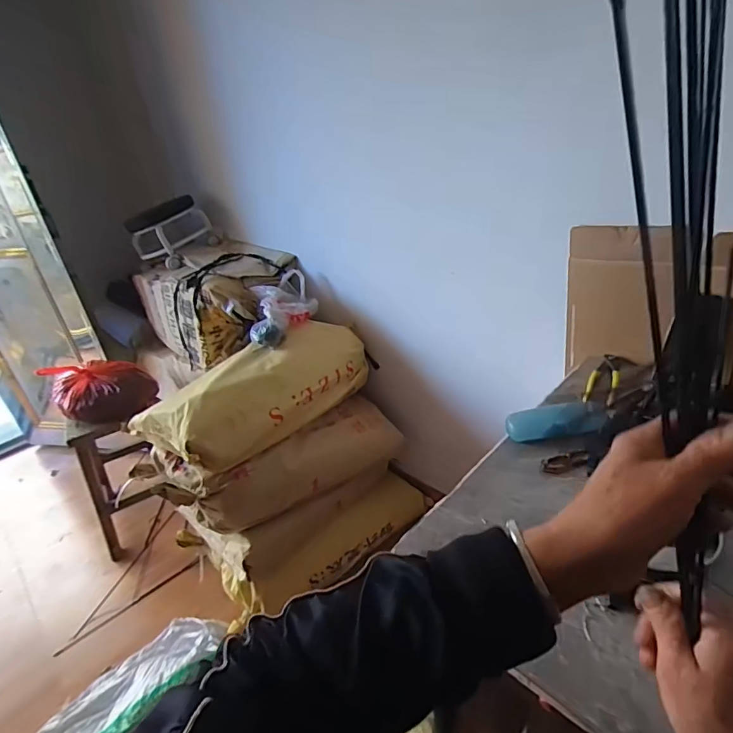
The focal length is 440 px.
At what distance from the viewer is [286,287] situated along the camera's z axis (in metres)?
1.49

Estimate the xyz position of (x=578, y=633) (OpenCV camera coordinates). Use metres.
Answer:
(0.209, 0.263, 0.435)

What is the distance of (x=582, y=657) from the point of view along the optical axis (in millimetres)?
418

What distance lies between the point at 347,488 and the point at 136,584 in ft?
2.87

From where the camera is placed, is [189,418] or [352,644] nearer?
[352,644]

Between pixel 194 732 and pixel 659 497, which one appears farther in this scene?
pixel 659 497

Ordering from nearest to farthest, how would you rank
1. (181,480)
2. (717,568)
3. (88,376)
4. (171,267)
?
(717,568) → (181,480) → (88,376) → (171,267)

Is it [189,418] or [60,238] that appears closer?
[189,418]

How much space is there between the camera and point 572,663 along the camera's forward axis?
1.363ft

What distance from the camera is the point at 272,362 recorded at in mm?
1268

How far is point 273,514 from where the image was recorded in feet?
4.00

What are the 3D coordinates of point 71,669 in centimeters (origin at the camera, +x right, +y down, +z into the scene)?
(-90.4, 92.9, 135.5)

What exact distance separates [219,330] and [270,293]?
0.24m

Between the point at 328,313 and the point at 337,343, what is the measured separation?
145 mm

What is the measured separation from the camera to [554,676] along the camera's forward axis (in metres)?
0.41

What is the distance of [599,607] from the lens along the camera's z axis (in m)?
0.45

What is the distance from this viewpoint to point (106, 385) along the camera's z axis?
56.91 inches

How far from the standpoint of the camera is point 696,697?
28.4cm

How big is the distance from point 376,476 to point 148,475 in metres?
0.72

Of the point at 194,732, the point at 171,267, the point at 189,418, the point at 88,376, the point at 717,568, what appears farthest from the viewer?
the point at 171,267

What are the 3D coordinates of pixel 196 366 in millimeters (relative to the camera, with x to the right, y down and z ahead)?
(-632, -1, 1642)

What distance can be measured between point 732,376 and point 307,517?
1050mm

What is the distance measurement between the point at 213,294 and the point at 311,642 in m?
1.30
